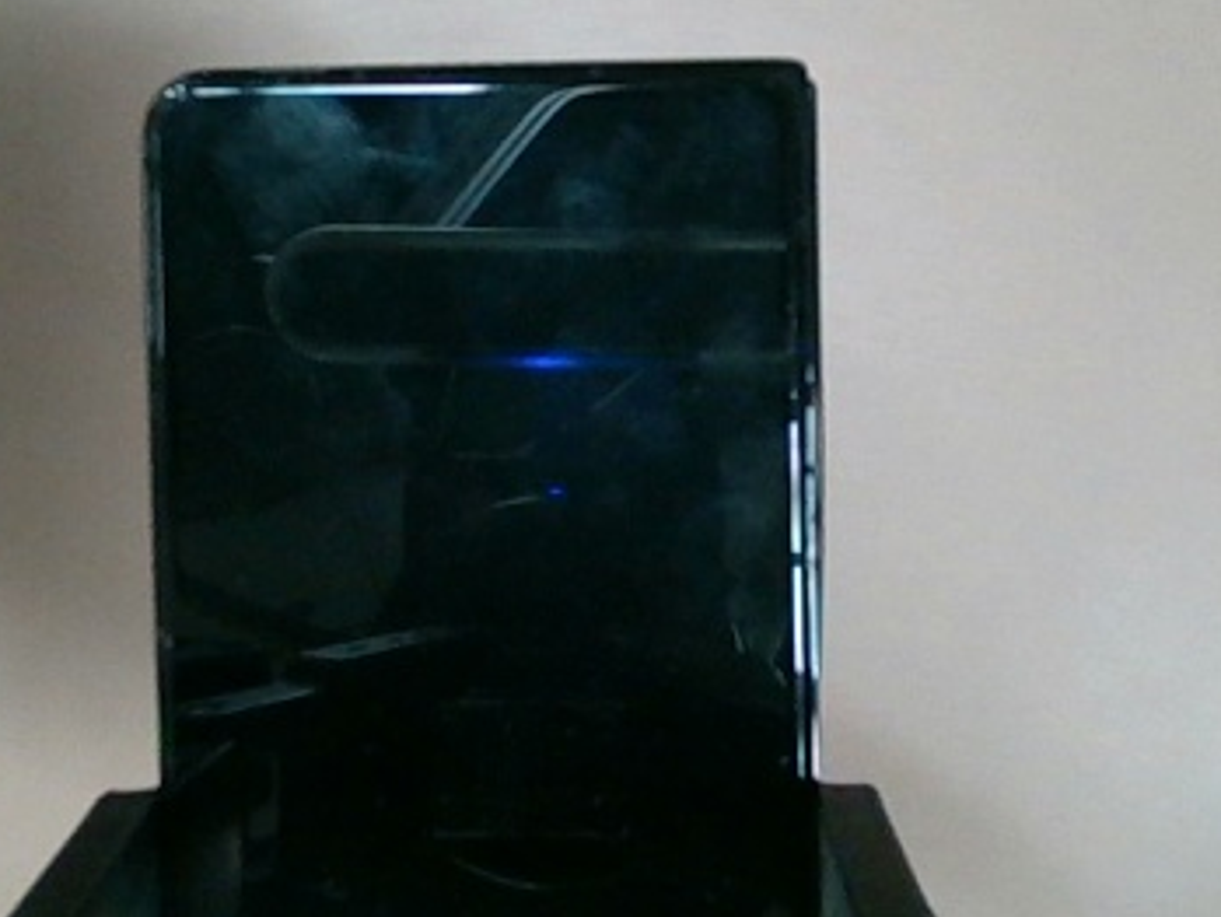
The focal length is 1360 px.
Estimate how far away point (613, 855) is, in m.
0.14
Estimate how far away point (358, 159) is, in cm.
13.9
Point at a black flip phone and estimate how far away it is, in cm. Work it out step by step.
Location: (484, 316)
Endpoints: (158, 614), (816, 603)
Size in pixels = sqrt((816 - 158)**2 + (614 - 603)**2) = 658 px
Actual size ~ 6.8 cm
Depth = focal length * actual size / size in pixels = 1360 * 6.8 / 658 = 14.1 cm
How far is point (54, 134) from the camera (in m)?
0.29
